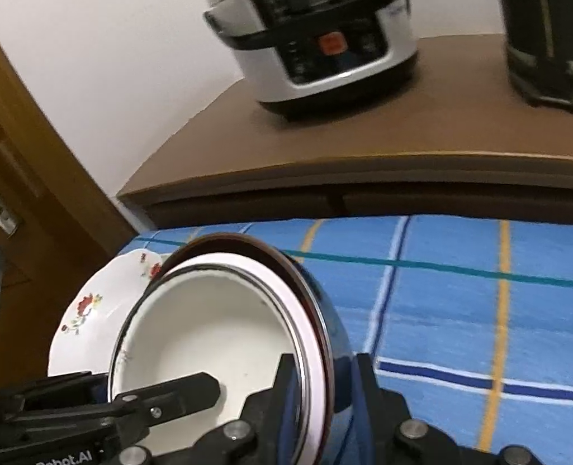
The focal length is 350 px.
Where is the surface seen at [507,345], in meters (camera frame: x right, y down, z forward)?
(0.127, 0.062, 0.159)

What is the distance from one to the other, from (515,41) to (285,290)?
0.318 m

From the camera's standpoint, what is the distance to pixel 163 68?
22.26 inches

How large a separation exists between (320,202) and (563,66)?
0.899 ft

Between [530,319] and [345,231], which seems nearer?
[530,319]

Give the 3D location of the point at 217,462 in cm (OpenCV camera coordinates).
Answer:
(-1.7, 5.0, 6.2)

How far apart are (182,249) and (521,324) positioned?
0.194 metres

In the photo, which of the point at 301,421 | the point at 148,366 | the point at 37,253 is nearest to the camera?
the point at 301,421

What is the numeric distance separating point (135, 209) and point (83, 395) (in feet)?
1.392

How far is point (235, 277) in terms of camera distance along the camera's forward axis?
0.441ft

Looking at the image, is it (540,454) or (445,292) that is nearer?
(540,454)

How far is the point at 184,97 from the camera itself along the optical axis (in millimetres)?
616

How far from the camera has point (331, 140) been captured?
31.8 cm

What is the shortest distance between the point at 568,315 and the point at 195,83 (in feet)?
2.287

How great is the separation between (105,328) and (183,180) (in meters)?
0.198

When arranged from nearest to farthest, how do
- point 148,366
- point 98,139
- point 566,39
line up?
point 148,366 < point 566,39 < point 98,139

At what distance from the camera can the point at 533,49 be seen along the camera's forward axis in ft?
0.679

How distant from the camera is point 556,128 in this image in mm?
208

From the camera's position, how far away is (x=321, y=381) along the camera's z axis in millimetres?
100

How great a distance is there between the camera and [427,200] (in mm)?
281

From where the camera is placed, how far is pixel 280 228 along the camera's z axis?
32.5 cm

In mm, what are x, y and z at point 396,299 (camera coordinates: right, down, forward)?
(73, 44, 216)

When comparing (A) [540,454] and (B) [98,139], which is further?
(B) [98,139]
